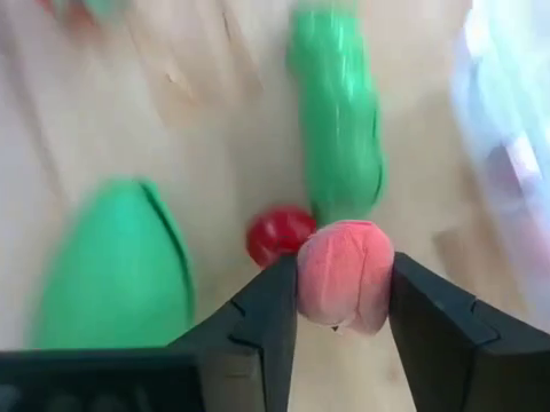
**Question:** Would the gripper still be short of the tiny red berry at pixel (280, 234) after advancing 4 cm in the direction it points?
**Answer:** no

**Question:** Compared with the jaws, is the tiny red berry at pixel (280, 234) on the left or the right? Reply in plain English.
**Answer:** The tiny red berry at pixel (280, 234) lies to the gripper's left.

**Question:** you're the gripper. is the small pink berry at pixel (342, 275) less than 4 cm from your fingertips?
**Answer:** yes

